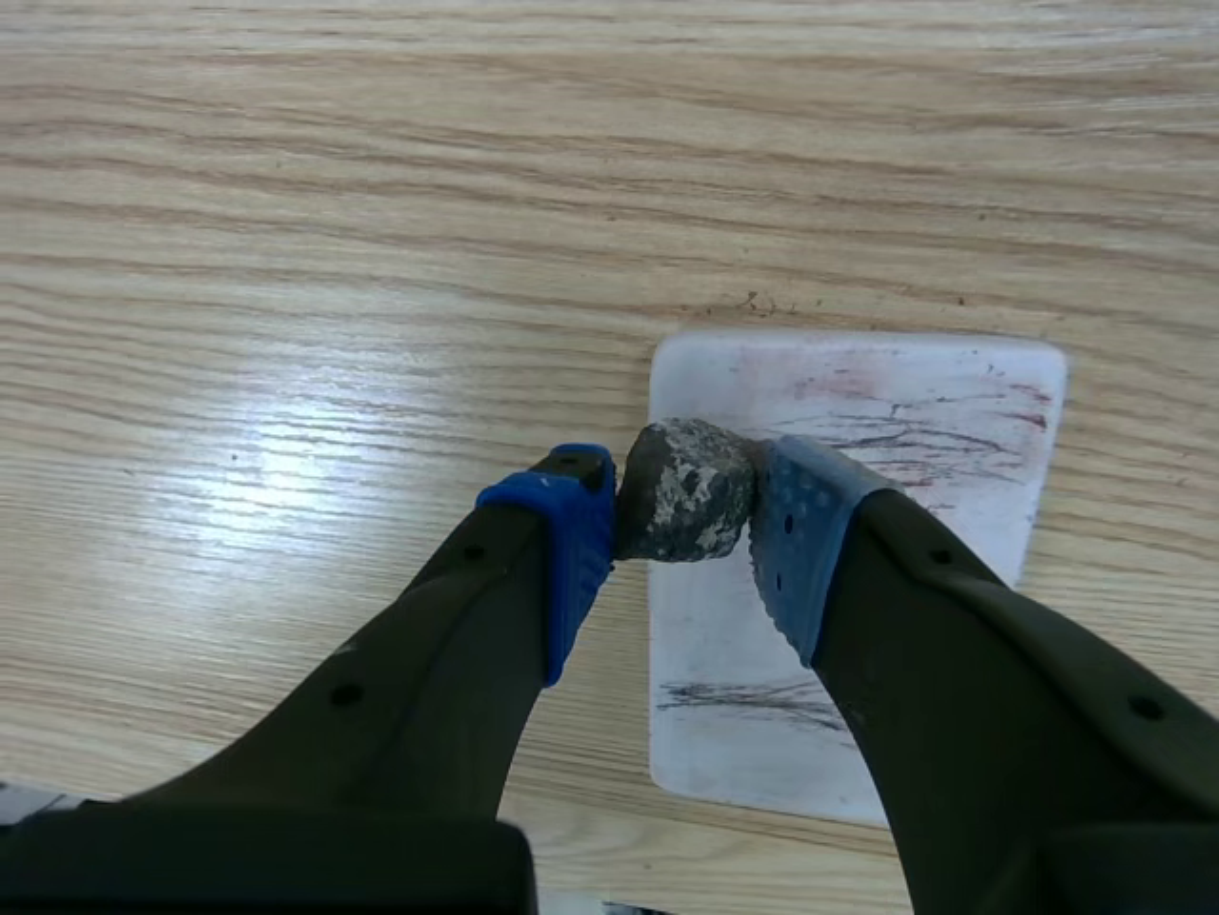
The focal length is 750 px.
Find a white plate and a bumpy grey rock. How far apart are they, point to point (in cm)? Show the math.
White plate: pixel (743, 658), depth ≈ 13.8 cm
Bumpy grey rock: pixel (684, 483), depth ≈ 12.4 cm
Gap in the image plane ≈ 3.5 cm
Depth gap = 13.8 - 12.4 = 1.4 cm
Straight-line distance = √(gap in the image plane² + depth gap²) = √(3.5² + 1.4²) = 3.8 cm
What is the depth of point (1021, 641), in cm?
7.8
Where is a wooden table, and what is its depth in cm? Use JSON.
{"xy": [288, 286], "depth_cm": 13.8}
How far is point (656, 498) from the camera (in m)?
0.126
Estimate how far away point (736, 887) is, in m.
0.187
